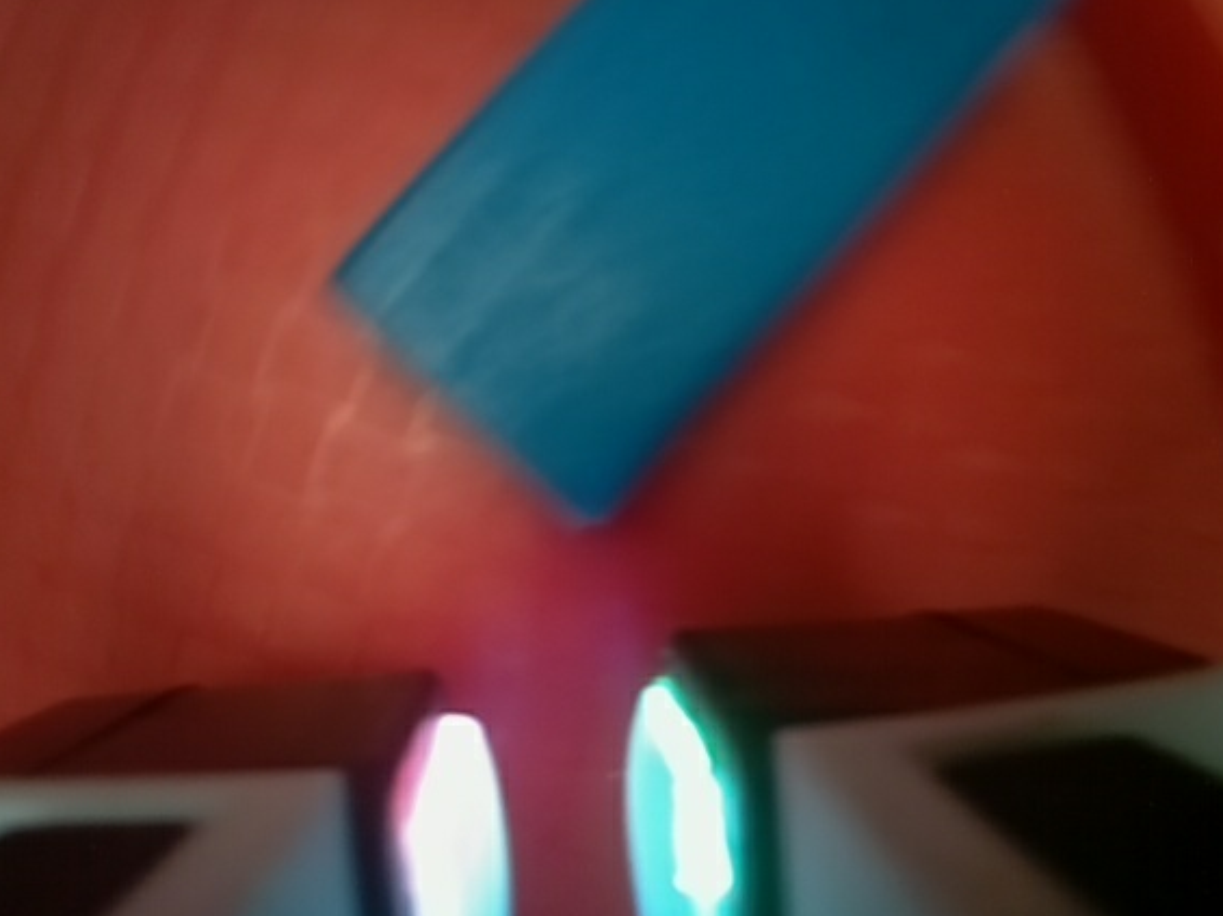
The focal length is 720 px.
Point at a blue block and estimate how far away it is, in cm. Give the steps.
Pixel: (617, 228)
Endpoints: (567, 20), (834, 254)
Apparent size = √((834 − 567)² + (254 − 20)²) = 355 px
Physical size ≈ 3.9 cm
Depth = focal length × physical size / apparent size = 720 × 3.9 / 355 = 7.9 cm
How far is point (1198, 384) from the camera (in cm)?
7.8
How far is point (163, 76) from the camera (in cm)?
7.8
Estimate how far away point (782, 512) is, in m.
0.078
